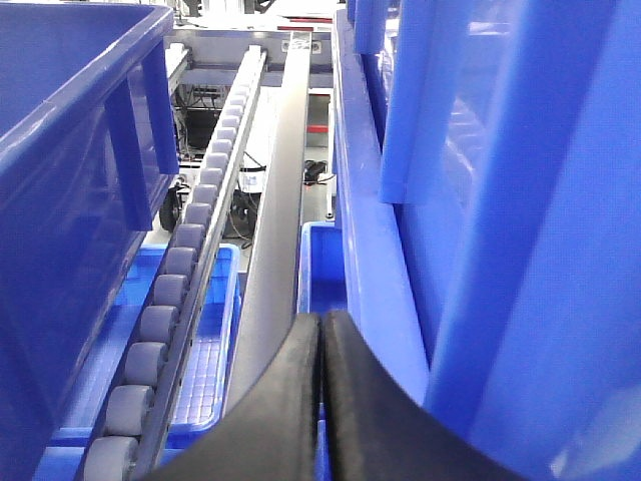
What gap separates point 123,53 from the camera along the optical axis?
31.6 cm

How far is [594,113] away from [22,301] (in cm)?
24.9

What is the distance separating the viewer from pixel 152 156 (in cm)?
43.3

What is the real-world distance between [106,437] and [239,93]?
530mm

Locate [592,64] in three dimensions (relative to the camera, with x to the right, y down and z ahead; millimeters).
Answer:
(48, -28, 88)

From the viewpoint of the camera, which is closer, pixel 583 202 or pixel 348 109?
pixel 583 202

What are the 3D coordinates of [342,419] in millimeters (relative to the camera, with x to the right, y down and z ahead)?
(3, 29, 74)

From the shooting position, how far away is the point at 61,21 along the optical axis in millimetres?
454

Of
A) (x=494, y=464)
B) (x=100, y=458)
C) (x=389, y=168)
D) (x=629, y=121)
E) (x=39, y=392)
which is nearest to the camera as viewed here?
(x=494, y=464)

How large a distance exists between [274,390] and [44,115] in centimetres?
22.6

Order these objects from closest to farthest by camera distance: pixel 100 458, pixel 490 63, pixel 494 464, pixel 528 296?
pixel 494 464 → pixel 528 296 → pixel 490 63 → pixel 100 458

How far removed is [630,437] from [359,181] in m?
0.16

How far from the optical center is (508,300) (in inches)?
4.52

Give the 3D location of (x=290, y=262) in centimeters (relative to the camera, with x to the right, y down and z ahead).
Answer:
(-2.3, 3.1, 40.7)

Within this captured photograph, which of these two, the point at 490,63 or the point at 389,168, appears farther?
the point at 389,168

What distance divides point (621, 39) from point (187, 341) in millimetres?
362

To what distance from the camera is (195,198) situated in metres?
0.52

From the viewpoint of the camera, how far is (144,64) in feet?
1.31

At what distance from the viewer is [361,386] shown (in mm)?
82

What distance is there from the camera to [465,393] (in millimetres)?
140

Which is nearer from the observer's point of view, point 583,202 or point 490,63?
point 583,202

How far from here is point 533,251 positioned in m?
0.11

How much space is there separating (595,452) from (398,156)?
0.13m
